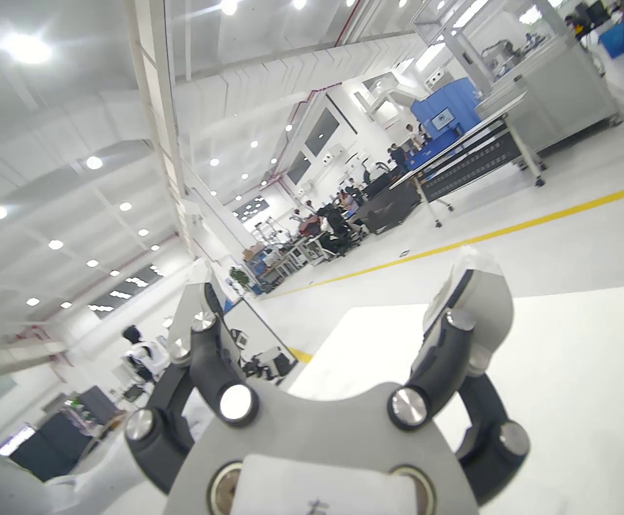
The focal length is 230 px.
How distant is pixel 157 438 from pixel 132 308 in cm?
805.5

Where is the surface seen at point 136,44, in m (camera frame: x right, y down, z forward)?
(-1.923, -2.133, 2.283)

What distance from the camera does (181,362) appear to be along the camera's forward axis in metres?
0.09

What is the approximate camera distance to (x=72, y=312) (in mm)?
5461

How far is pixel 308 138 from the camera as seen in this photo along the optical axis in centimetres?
668.1

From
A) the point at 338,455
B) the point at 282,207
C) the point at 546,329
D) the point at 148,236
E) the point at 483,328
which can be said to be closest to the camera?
the point at 338,455

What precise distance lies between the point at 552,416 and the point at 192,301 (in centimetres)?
39.3

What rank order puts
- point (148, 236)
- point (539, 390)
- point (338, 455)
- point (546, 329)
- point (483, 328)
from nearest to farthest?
point (338, 455) → point (483, 328) → point (539, 390) → point (546, 329) → point (148, 236)

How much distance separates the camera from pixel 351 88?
5.79 metres

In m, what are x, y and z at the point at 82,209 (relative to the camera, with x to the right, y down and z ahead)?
(-4.507, -0.658, 4.199)

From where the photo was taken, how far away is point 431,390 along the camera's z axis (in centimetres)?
6.9

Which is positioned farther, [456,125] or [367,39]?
[367,39]

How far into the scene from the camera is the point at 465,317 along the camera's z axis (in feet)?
0.28

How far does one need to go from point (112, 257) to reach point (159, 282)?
134.8cm

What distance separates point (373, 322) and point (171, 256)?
751.2 centimetres

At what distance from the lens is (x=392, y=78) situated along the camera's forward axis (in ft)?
19.53

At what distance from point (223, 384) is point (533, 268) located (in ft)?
6.14

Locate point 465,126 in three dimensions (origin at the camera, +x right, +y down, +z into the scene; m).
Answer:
(2.397, -1.872, 3.659)

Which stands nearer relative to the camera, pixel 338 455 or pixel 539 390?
pixel 338 455

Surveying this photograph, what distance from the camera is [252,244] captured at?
6.72m

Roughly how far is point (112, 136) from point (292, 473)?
4302mm

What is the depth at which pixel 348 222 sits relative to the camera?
4.85 m

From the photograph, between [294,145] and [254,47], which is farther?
[294,145]
